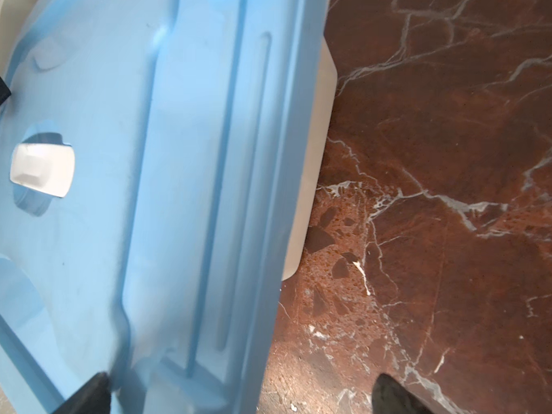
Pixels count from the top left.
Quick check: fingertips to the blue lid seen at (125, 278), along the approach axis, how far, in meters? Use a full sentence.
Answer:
In the gripper's forward direction, the gap from the tips to the blue lid seen at (125, 278) measures 0.026 meters.
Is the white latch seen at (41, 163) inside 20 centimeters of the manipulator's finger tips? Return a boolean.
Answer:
true
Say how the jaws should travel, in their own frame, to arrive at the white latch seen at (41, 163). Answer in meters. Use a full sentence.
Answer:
The fingertips will meet the white latch seen at (41, 163) after a gripper-frame move of 0.114 meters left, 0.047 meters up and 0.101 meters forward.
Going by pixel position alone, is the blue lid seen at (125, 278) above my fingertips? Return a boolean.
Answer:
True.
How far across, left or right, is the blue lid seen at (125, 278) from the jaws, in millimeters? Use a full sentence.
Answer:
The lateral shift required before the jaws line up with the blue lid seen at (125, 278) is 42 millimeters left.
